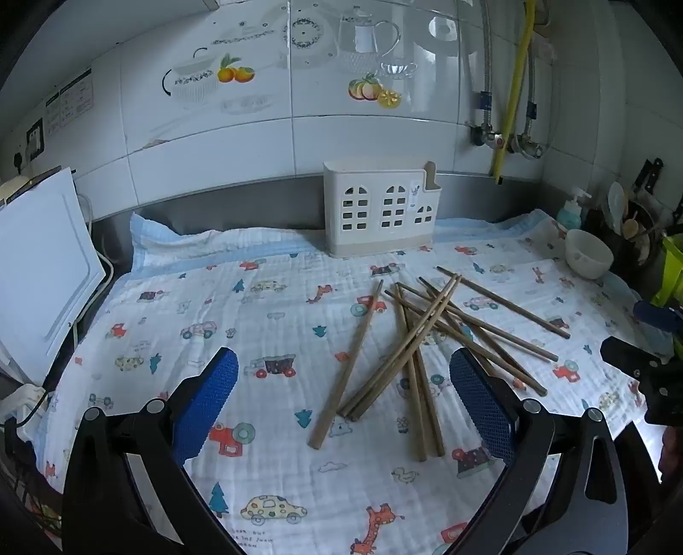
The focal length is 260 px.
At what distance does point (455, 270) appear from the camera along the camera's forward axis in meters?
0.39

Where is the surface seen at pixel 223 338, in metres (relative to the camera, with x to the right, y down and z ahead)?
(-0.142, 0.073, 0.280)

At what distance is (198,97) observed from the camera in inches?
12.54

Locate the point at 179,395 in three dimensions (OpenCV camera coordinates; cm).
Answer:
(-5.3, 3.9, 6.7)

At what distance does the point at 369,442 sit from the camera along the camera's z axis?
0.19m

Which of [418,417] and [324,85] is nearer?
[418,417]

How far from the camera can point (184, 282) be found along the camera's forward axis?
36.9 cm

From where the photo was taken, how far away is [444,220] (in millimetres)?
522

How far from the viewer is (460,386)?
93 mm

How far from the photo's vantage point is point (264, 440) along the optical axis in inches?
7.34

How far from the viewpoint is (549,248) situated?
45.2cm

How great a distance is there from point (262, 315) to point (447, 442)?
0.820 feet

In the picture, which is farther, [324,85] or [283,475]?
[324,85]

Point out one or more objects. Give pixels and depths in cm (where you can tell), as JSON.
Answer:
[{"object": "white board", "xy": [41, 273]}, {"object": "printed white cloth", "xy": [256, 307], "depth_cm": 32.4}, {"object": "cream house-shaped utensil holder", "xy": [380, 209], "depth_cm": 38.4}]

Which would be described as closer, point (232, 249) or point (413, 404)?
point (413, 404)

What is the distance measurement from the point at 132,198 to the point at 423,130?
594mm

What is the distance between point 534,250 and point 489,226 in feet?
0.41

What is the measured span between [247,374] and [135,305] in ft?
0.82
